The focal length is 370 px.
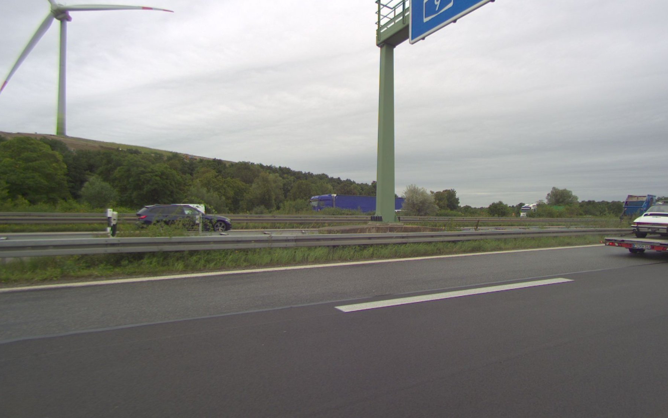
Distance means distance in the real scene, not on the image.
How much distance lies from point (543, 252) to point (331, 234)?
24.1 feet

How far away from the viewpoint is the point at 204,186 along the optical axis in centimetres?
6673

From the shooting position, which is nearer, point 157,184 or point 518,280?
point 518,280

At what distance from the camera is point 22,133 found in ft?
168

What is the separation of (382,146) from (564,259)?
6.43m

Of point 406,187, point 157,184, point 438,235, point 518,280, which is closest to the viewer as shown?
point 518,280

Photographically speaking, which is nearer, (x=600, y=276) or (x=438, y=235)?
(x=600, y=276)

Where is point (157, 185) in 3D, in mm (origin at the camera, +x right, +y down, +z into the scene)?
(-27637, -3471, 58027)

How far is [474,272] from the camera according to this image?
324 inches

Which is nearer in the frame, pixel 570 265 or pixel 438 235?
pixel 570 265

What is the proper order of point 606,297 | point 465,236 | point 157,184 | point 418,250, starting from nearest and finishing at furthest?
1. point 606,297
2. point 418,250
3. point 465,236
4. point 157,184

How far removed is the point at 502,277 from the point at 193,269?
6.59 meters

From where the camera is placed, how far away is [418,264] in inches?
360

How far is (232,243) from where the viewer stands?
8.95 m

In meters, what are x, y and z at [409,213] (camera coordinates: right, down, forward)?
(6.71, 0.41, 32.35)

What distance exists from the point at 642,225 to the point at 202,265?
13.8 meters

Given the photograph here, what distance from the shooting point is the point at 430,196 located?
1425 inches

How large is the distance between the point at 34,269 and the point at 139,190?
56.5 meters

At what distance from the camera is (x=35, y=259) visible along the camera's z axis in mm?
7287

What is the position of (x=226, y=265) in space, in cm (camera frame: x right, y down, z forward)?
(-246, 125, 848)

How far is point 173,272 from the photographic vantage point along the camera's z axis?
7644 mm

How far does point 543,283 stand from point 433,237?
5331mm

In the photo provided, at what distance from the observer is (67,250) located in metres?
7.26
